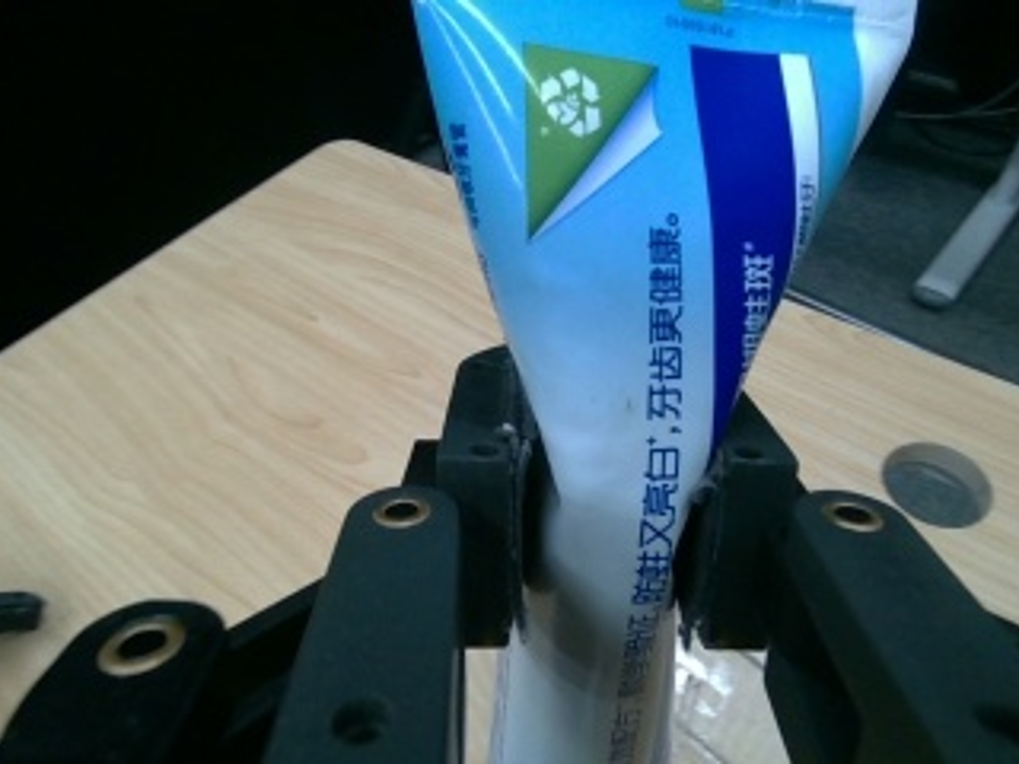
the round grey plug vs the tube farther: The round grey plug
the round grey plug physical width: 49mm
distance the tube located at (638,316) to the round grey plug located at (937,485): 337mm
